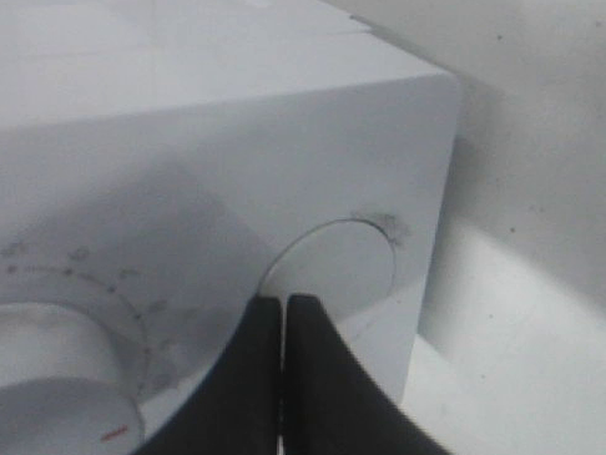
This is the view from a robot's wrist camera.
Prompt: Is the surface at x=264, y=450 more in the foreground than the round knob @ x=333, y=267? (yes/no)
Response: Yes

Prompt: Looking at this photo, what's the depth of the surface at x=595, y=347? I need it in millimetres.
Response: Roughly 133mm.

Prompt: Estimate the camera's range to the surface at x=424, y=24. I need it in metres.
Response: Approximately 0.155m.

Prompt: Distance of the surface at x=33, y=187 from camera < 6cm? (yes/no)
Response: No

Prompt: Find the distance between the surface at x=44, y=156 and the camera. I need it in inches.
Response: It's 3.4in away.

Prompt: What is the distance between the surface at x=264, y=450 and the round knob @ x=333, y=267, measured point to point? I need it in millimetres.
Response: Close to 58mm.

